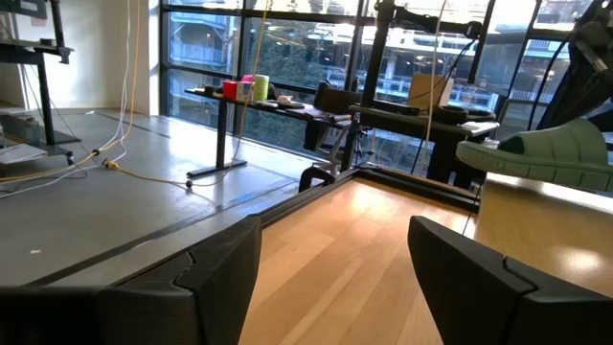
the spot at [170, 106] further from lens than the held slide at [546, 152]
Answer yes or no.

Yes

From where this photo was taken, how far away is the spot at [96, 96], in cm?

Approximately 421.7 cm

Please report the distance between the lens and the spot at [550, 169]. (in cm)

Approximately 37.4 cm

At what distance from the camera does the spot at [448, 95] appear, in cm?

Approximately 108.8 cm

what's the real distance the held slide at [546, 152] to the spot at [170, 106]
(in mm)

Approximately 5009 mm

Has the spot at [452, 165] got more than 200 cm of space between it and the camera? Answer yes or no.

No

